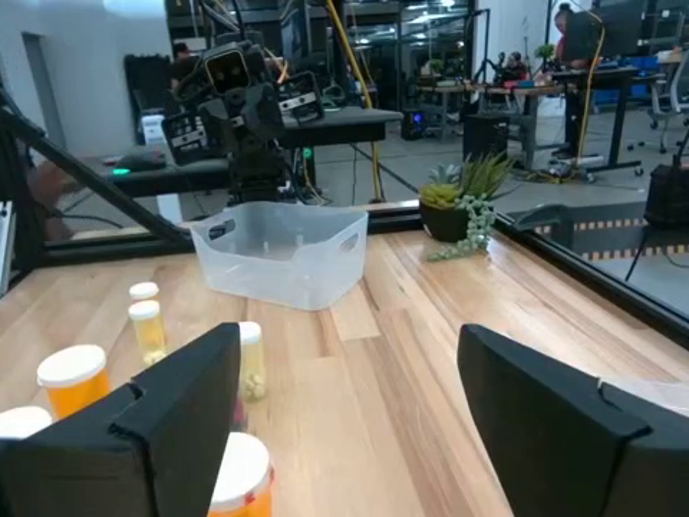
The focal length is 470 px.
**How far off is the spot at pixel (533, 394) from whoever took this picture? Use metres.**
0.08 m.

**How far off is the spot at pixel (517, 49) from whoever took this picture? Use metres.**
4.83 m.

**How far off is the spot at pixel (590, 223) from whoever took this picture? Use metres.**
3.16 m.

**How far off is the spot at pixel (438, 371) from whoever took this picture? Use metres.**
0.41 m.

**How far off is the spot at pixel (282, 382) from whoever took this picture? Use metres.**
0.40 m.

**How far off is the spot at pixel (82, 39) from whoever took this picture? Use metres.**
4.32 m.

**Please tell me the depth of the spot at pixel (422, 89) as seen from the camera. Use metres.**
4.95 m.

